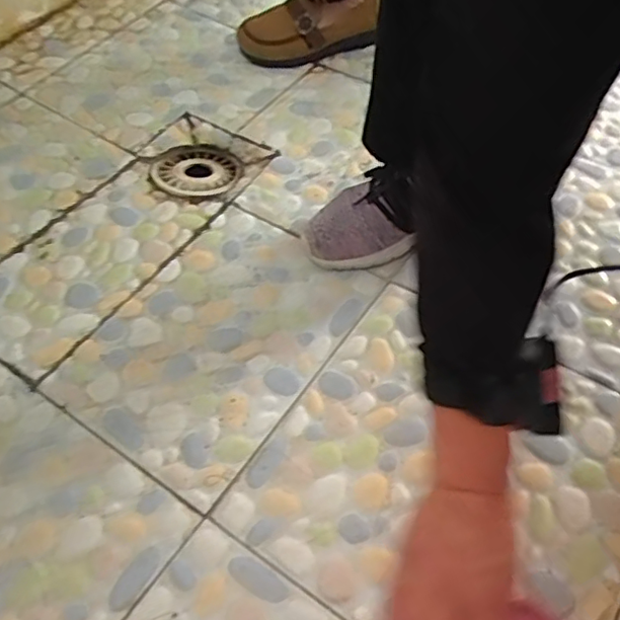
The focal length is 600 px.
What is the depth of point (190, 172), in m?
0.76
